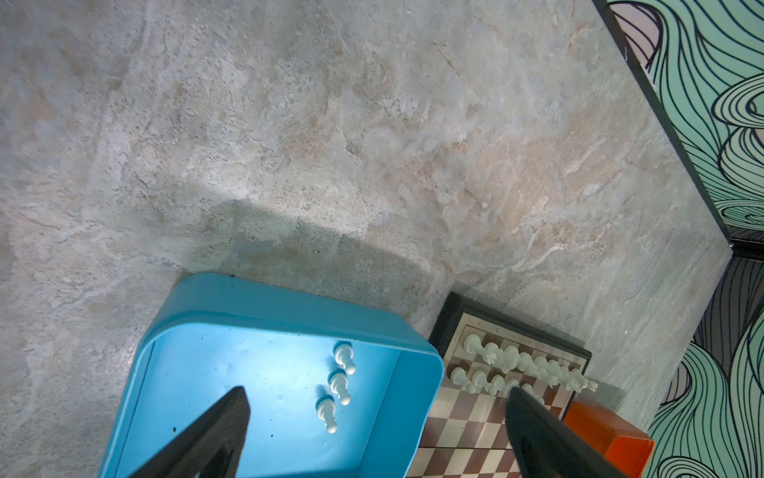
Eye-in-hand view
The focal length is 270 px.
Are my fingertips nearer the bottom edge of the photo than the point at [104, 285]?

Yes

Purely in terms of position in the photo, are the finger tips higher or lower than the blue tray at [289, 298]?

Lower

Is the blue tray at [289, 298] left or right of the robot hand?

Left

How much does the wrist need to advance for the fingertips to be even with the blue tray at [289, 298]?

8.7 cm

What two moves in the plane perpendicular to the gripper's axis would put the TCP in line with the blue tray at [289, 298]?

Left 5.7 cm, down 2.3 cm

